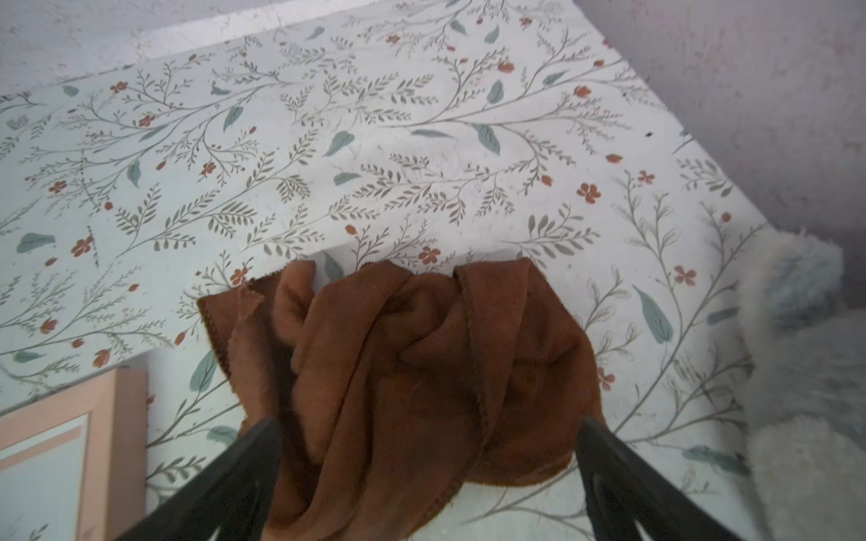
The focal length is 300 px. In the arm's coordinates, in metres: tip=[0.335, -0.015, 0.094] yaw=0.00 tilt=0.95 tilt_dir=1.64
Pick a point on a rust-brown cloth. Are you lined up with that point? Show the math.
Rust-brown cloth: pixel (434, 386)
Spot straight below the gripper: (440, 436)
Gap right in the image ~ -0.003 m
Gap up in the image ~ 0.022 m
Image right, in the arm's axes = (cos(yaw), sin(yaw)) = (cos(0.00), sin(0.00)) = (1.000, 0.000)
Image up, in the arm's axes = (-sin(yaw), cos(yaw)) = (0.000, 1.000)
Move = gap right * image right + gap up * image up = -0.003 * (1.000, 0.000) + 0.022 * (0.000, 1.000) = (-0.003, 0.022) m
Goal = tip + move = (0.335, -0.015) + (-0.003, 0.022) = (0.332, 0.007) m
Length of the move = sqrt((-0.003)**2 + 0.022**2) = 0.022 m
Lined up (within 0.02 m)? 0.022 >= 0.02, so no
